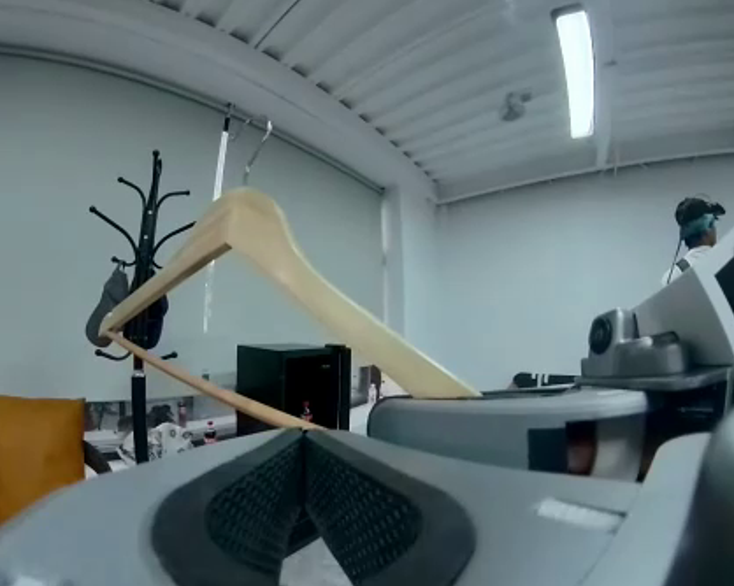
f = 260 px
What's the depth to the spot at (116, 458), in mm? Roughly 804 millimeters.
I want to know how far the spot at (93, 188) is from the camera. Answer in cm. The camera is 79 centimeters from the spot at (93, 188).
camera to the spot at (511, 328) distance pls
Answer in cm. Roughly 302 centimeters from the viewpoint.
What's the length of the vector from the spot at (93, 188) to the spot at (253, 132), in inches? Estimated: 44 inches.
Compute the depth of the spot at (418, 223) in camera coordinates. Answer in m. Approximately 3.05 meters.
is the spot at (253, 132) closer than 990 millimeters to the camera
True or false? False.
